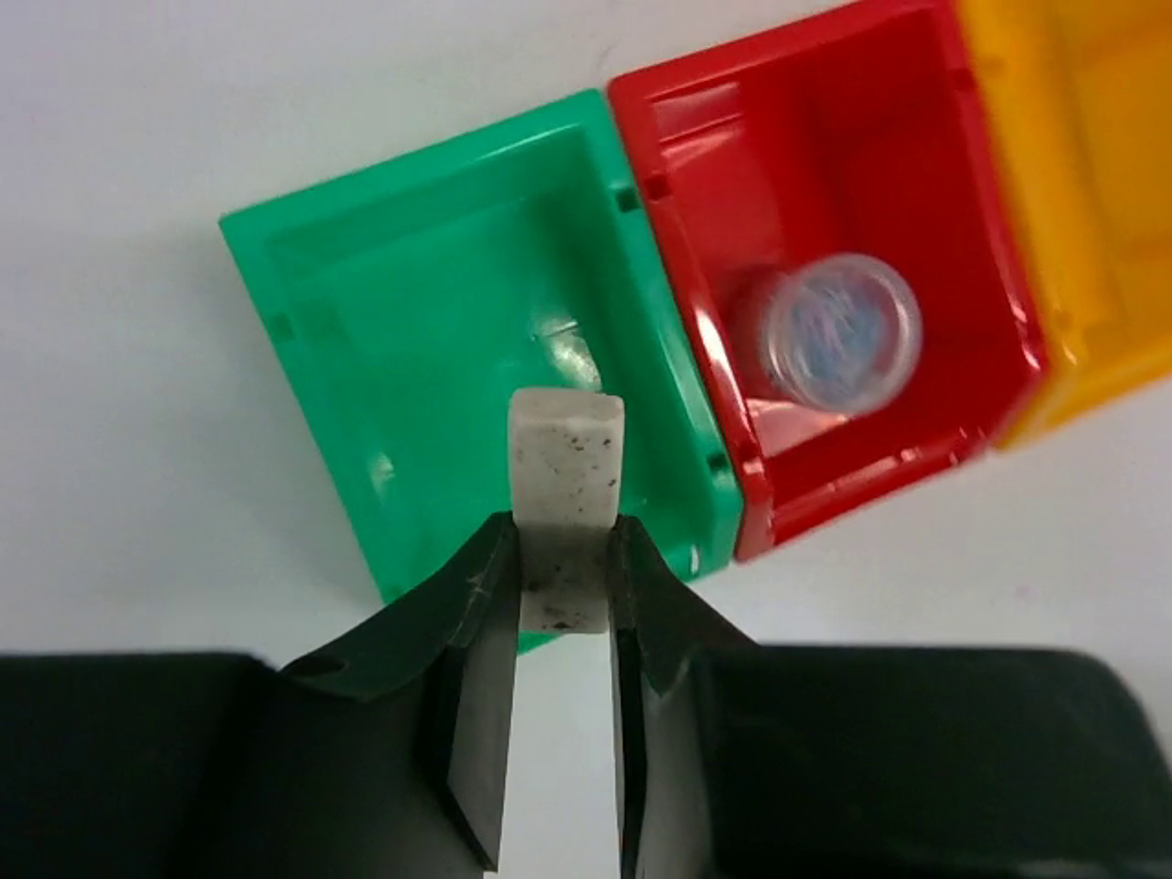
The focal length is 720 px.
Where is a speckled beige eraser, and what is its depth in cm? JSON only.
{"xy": [563, 431], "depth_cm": 12.0}
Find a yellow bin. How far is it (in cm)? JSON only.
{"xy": [1072, 72], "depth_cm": 31.3}
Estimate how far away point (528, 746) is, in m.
0.315
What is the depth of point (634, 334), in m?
0.249
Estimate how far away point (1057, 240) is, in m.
0.325
